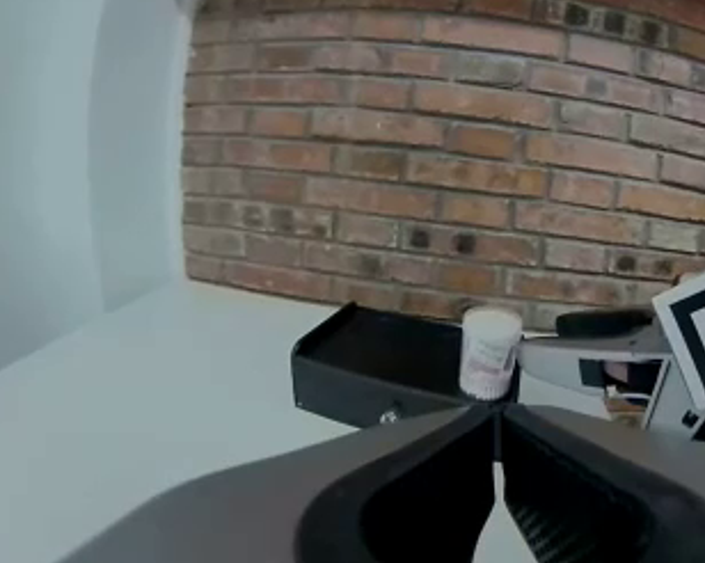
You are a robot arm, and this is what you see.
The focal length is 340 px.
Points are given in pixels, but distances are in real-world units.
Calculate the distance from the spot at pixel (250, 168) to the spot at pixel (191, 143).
They're about 0.16 metres apart.

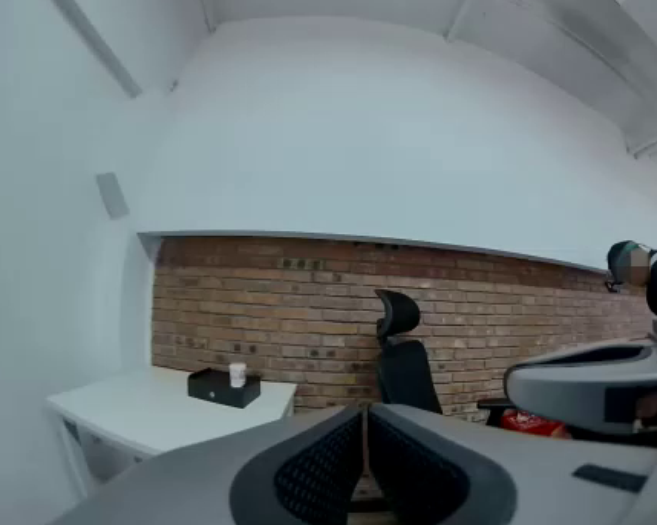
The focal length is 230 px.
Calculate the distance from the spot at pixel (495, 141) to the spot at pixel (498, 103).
They're about 0.36 metres apart.

